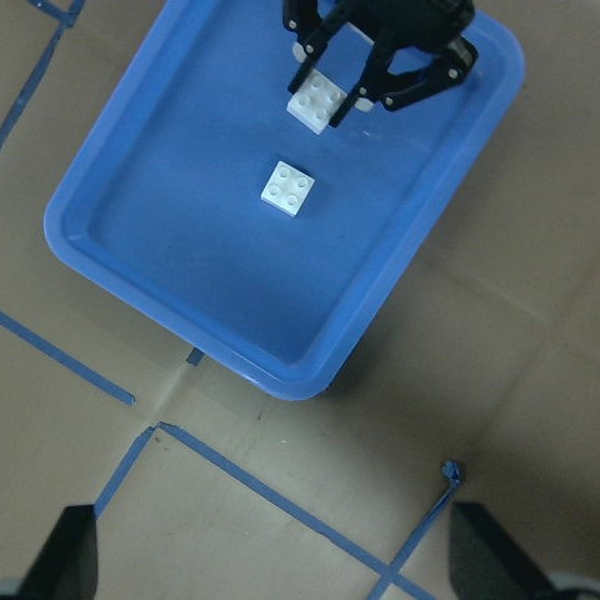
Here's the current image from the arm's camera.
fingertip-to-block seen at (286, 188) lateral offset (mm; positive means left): -33
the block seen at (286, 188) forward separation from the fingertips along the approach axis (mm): 325
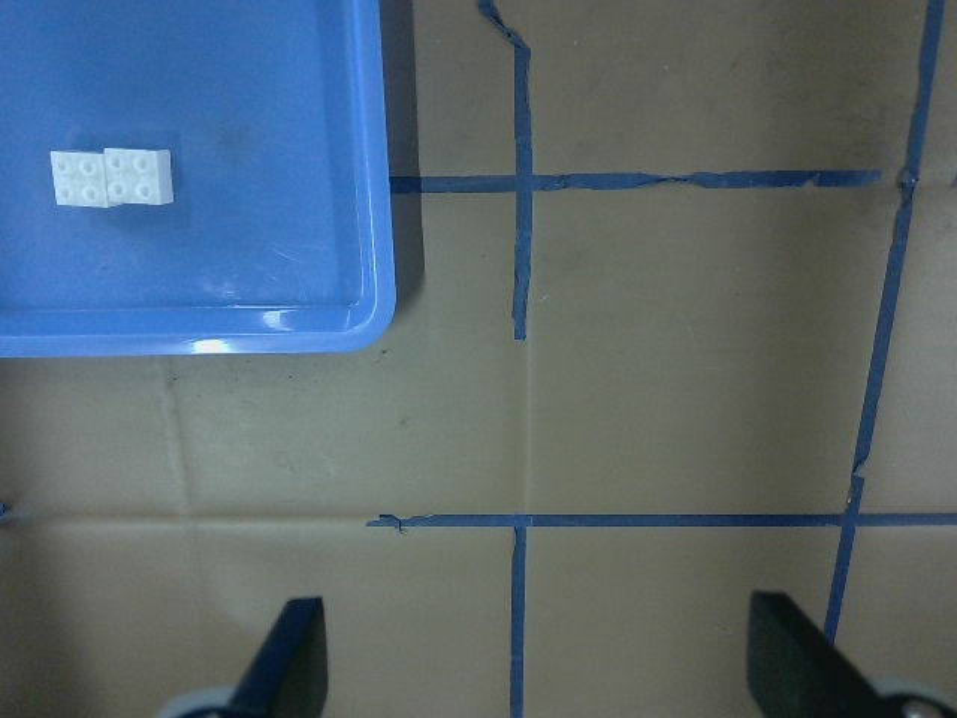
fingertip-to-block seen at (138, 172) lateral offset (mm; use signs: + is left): +220
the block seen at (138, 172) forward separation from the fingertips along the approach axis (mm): 271
